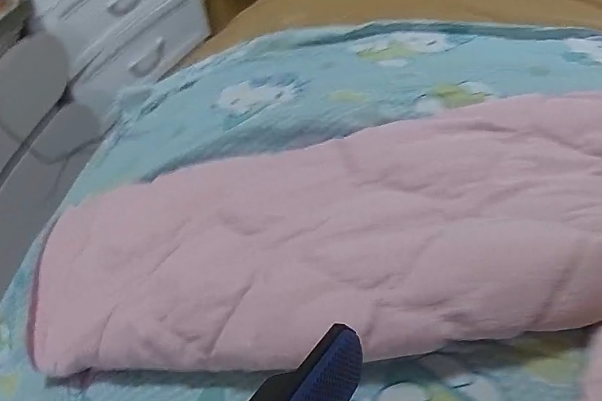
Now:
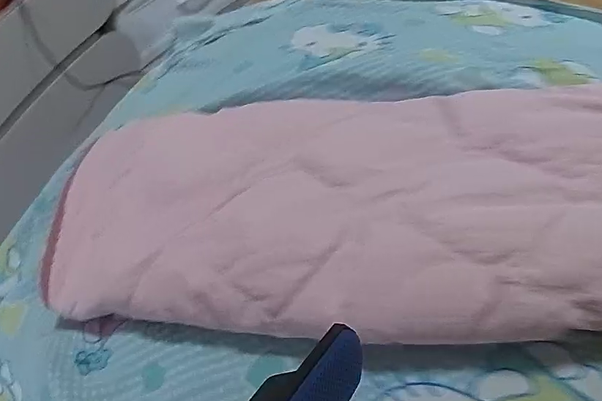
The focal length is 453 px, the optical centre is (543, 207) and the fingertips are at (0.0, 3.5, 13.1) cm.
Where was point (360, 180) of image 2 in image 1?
[268, 226]
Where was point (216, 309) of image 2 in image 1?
[163, 352]
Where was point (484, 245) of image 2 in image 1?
[364, 272]
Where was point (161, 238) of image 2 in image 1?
[116, 297]
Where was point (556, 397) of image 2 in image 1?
out of view
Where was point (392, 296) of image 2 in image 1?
[290, 326]
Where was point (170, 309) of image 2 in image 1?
[129, 356]
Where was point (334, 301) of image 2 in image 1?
[249, 335]
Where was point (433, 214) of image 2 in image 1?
[324, 249]
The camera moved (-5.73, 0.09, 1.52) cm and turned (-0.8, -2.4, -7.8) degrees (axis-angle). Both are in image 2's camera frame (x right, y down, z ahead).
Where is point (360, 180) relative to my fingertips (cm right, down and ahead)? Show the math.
Match in image 1: (268, 226)
Lens distortion: too large to triangulate
Depth by eye ≈ 22.3 cm
Right of the camera ≈ -9.6 cm
Down from the camera ≈ -1.4 cm
From the fingertips = (right, down, depth) - fingertips = (-9.6, -1.4, 22.3) - (0.0, 3.5, 13.1) = (-9.6, -4.9, 9.2) cm
Is that point where the fingertips would close? no
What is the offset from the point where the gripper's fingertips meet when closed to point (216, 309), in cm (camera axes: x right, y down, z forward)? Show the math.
Match in image 1: (163, 352)
Lens distortion: too large to triangulate
Depth by eye ≈ 16.8 cm
Right of the camera ≈ -15.4 cm
Down from the camera ≈ 4.8 cm
From the fingertips = (right, down, depth) - fingertips = (-15.4, 4.8, 16.8) - (0.0, 3.5, 13.1) = (-15.4, 1.3, 3.7) cm
Is that point where the fingertips would close? no
